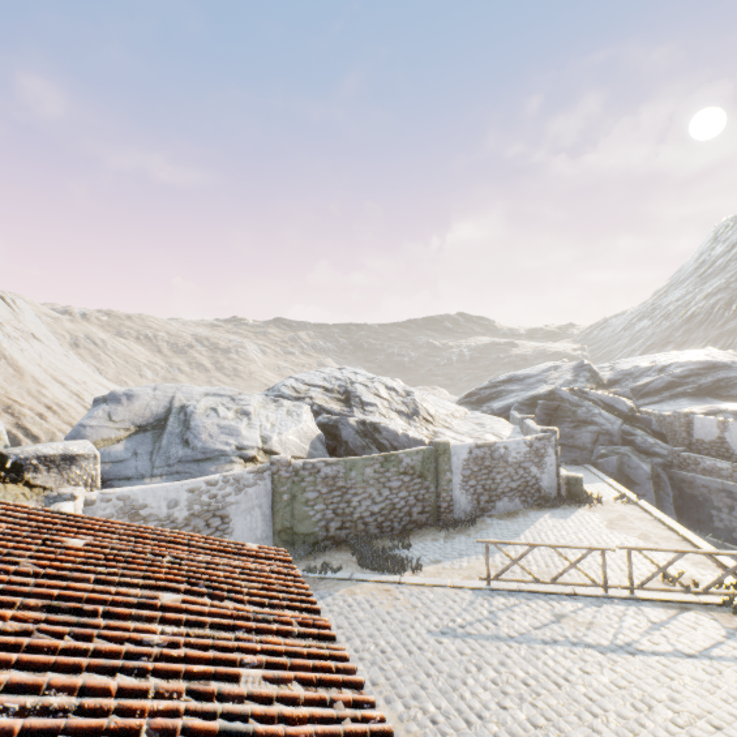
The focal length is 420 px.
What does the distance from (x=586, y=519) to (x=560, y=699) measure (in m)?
10.2

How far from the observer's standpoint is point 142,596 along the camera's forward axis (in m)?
4.12

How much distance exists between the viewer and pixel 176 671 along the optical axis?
317 centimetres

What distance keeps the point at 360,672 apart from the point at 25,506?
265 inches

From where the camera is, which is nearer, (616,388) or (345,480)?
(345,480)

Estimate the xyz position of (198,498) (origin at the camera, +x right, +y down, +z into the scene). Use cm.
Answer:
(-511, 395, 1256)

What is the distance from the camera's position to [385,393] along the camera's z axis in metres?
26.6

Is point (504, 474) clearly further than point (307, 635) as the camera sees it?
Yes

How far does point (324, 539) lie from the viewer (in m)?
14.5

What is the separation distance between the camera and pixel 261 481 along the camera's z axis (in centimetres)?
1379

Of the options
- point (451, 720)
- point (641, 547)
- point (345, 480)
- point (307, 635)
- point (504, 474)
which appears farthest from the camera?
point (504, 474)

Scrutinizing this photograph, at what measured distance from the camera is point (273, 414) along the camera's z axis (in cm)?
1806

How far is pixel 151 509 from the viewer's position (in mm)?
11760

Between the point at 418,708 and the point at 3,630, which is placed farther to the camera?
the point at 418,708

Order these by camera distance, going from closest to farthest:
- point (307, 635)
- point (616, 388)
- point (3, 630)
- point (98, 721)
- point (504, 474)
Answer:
1. point (98, 721)
2. point (3, 630)
3. point (307, 635)
4. point (504, 474)
5. point (616, 388)

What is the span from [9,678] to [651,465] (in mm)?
28674

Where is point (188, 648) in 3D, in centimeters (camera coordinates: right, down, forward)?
(-151, 235, 352)

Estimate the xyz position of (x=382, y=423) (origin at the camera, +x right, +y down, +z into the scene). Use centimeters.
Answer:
(64, 258, 1939)

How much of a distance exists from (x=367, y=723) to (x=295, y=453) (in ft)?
44.7

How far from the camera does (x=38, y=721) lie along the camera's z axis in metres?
2.39

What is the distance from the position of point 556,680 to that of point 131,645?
8040mm

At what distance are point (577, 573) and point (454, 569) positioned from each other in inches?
135

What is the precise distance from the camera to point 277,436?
1617 cm
